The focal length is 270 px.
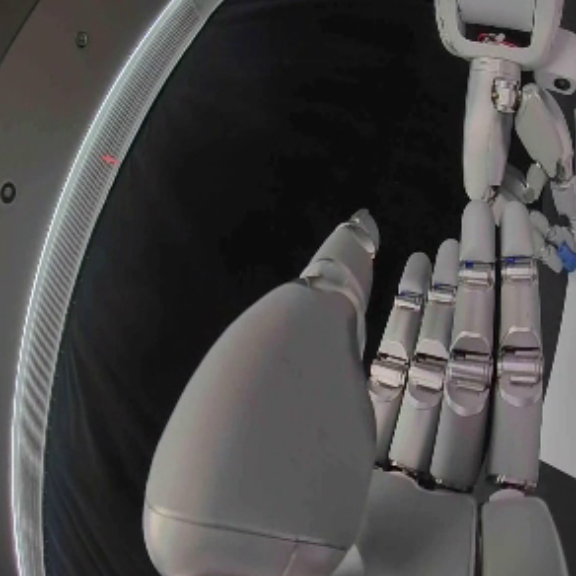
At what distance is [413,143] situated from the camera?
22.28 inches

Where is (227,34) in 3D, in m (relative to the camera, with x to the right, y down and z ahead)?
(-0.305, -0.916, 1.034)

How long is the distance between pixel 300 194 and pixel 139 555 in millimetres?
962

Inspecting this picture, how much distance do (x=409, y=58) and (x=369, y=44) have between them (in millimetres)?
137

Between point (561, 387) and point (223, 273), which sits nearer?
point (561, 387)

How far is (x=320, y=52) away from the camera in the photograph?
75.9 centimetres

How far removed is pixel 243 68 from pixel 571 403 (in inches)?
44.55

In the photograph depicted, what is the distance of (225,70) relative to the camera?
940 mm

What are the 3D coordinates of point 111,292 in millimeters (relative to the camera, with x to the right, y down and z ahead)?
(-649, 4, 892)

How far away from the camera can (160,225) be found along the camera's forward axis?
845 mm

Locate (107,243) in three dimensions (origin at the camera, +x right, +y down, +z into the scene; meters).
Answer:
(-0.742, -0.153, 0.989)

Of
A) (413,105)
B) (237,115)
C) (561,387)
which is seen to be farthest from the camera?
(237,115)

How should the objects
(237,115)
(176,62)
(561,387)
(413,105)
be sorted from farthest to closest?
(176,62), (237,115), (413,105), (561,387)

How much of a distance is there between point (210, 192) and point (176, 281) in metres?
0.227

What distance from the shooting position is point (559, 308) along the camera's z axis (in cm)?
18.4

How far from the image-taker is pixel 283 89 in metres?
0.775

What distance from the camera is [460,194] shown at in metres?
0.508

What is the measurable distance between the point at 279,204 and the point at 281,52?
0.526 m

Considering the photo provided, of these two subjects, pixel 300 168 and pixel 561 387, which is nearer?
pixel 561 387

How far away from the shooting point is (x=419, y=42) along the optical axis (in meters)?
0.625

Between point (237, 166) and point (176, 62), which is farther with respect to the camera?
point (176, 62)

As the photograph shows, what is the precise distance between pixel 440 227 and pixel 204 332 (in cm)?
59.7

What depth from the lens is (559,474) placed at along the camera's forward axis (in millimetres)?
118
